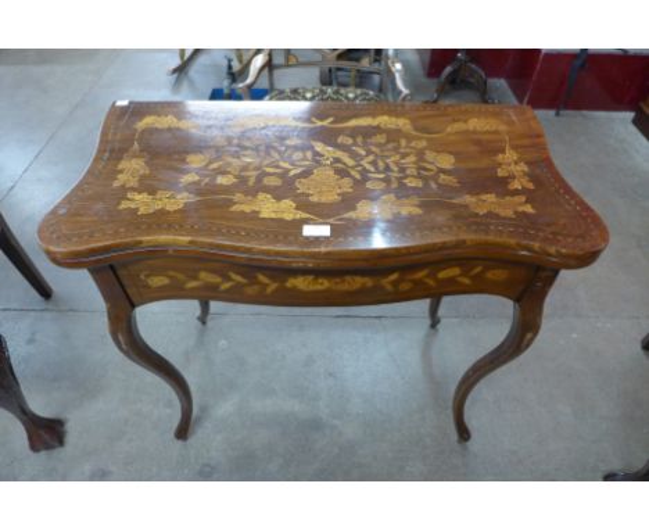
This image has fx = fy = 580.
Between the point at [200, 199] and the point at [364, 405], how much farther out is the latter in m? -> approx. 0.410 meters
Does the point at [330, 192] lie beyond 0.4 meters of the camera? -> yes
Which is farther from the spot the photo was taken from, the table apron @ [315, 282] or the point at [617, 428]? -> the point at [617, 428]
